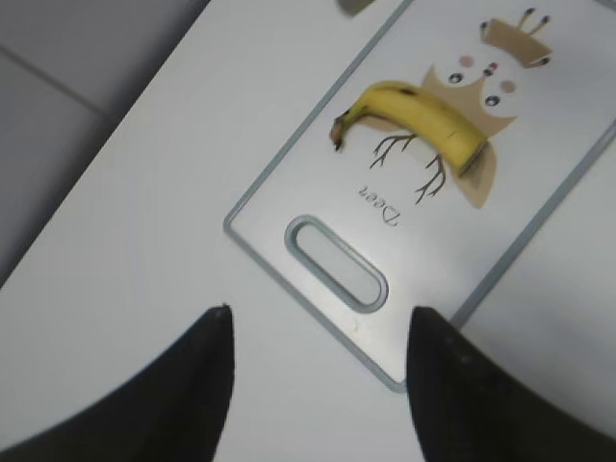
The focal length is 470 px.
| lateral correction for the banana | 2.9 inches to the right |
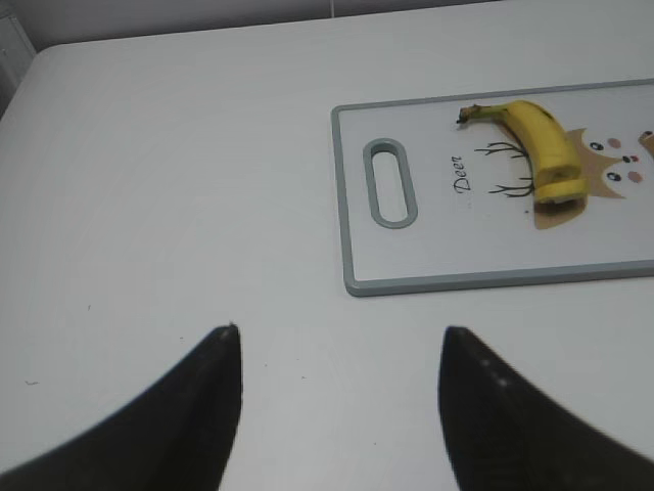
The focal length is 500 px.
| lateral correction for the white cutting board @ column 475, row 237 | 4.6 inches to the right |
